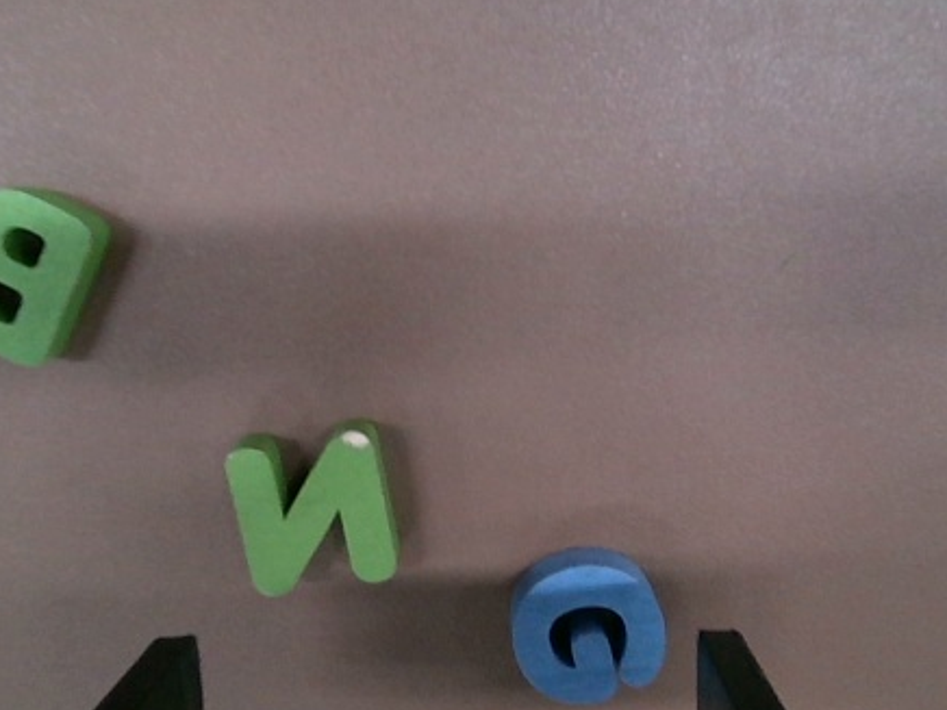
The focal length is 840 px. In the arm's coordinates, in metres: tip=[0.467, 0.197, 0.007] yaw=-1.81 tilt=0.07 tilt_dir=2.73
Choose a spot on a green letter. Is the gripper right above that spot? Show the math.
Green letter: pixel (9, 289)
Where the gripper would land: (454, 610)
Offset right in the picture ≈ -0.084 m
Offset up in the picture ≈ 0.070 m
Picture right, in the arm's axes = (cos(yaw), sin(yaw)) = (cos(-1.81), sin(-1.81)) = (-0.237, -0.972)
Picture up, in the arm's axes = (-sin(yaw), cos(yaw)) = (0.972, -0.237)
Move = offset right × picture right + offset up × picture up = -0.084 × (-0.237, -0.972) + 0.070 × (0.972, -0.237) = (0.088, 0.065) m
New position = tip + move = (0.467, 0.197) + (0.088, 0.065) = (0.555, 0.262) m
Length of the move = √(0.088² + 0.065²) = 0.109 m
Lined up (within 0.02 m)? 0.109 ≥ 0.02, so no
